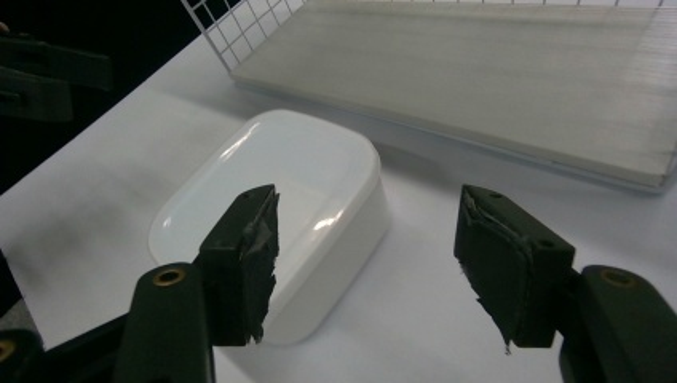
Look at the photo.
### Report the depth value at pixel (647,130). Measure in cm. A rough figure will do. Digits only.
20

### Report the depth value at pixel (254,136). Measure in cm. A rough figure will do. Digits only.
23

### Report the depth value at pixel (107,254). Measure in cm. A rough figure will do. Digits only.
30

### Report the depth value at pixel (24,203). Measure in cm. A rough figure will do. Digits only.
40

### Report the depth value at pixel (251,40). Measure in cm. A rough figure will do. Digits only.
44

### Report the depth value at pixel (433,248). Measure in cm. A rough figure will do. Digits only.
21

